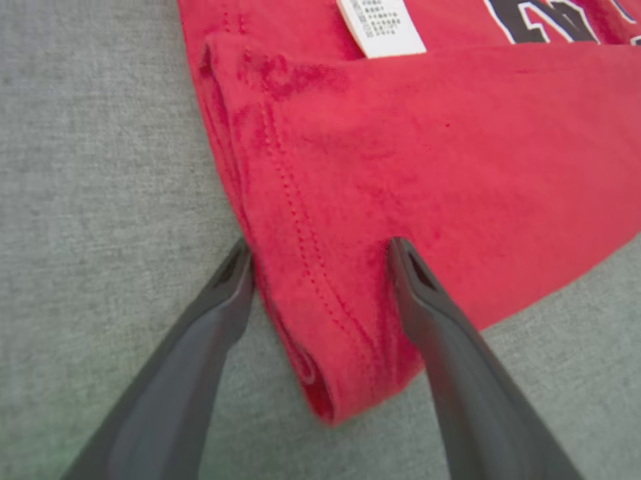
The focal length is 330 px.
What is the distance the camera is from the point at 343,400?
8.5cm

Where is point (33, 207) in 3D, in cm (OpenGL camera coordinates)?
(-7.1, 0.8, -7.7)

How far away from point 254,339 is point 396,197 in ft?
0.201

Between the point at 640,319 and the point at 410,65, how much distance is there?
13.5 centimetres

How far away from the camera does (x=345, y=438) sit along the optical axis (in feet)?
0.287

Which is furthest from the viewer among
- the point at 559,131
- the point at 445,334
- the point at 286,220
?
the point at 559,131

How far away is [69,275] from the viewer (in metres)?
0.076

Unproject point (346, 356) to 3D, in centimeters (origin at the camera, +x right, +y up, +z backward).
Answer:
(0.7, -3.1, -8.8)

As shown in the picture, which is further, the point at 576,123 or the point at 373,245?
the point at 576,123

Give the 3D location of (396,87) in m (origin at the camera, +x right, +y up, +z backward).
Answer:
(0.027, 0.055, -0.115)

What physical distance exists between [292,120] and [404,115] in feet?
0.138

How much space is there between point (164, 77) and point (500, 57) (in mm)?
134

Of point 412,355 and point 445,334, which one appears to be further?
point 412,355

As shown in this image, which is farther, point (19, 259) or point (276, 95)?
point (276, 95)

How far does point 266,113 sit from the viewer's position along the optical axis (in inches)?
3.79

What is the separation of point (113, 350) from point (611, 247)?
181 millimetres

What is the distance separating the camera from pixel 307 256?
0.092 metres

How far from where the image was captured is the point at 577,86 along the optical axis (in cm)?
15.2

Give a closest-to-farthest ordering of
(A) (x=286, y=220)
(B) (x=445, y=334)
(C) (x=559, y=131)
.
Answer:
(B) (x=445, y=334) → (A) (x=286, y=220) → (C) (x=559, y=131)

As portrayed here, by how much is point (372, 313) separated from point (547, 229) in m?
0.079

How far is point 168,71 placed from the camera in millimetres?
95

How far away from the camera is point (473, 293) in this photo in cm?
10.5

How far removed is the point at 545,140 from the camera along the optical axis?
0.444ft
